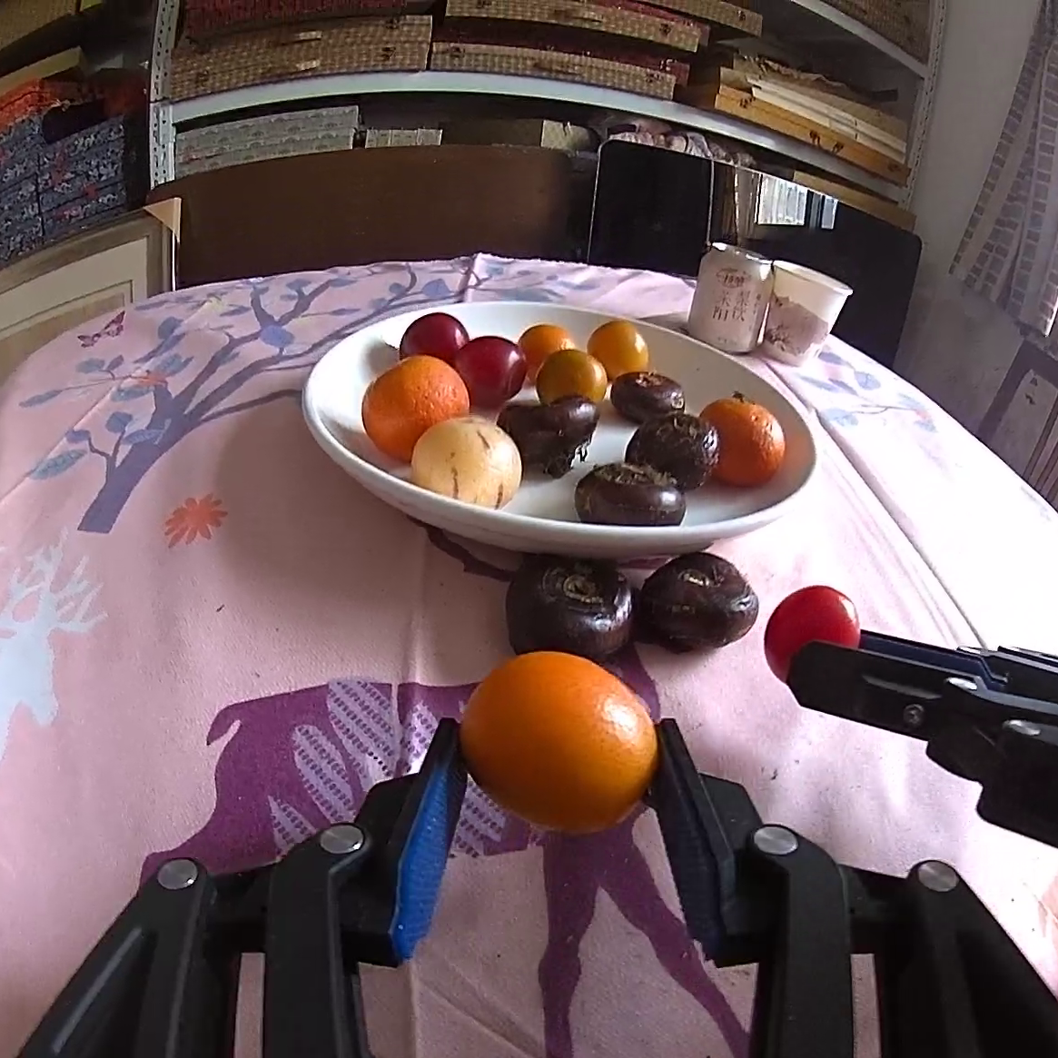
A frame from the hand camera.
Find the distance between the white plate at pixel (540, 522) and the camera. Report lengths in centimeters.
17 cm.
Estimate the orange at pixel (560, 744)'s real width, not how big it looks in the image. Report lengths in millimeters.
39 mm.
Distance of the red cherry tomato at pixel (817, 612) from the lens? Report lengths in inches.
6 in.
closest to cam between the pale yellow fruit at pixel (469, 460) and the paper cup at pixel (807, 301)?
The pale yellow fruit.
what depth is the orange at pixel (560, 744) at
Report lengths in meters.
0.10 m.
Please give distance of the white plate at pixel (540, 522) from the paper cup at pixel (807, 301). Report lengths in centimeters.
38 cm.
